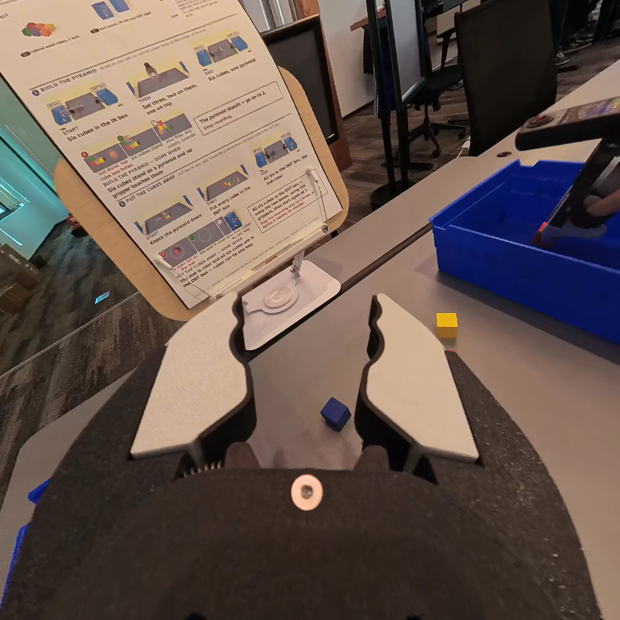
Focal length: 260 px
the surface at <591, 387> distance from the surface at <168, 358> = 40.1 cm
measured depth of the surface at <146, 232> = 32.7 cm
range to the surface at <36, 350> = 240.2 cm
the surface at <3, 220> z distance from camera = 494.9 cm
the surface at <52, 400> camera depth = 177.7 cm
